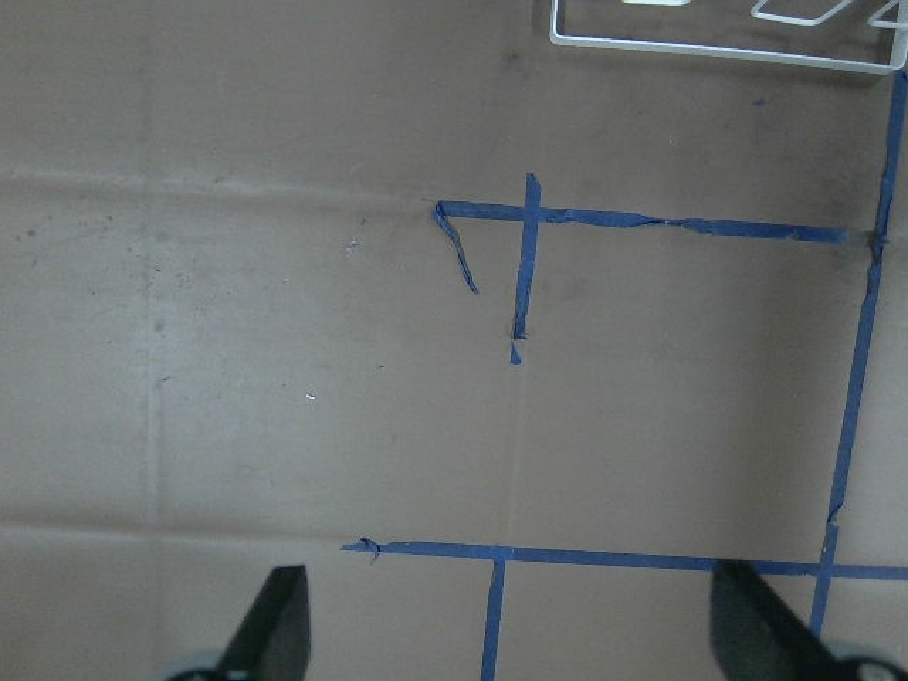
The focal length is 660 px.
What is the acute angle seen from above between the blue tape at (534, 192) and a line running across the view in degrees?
85
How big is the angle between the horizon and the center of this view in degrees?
81
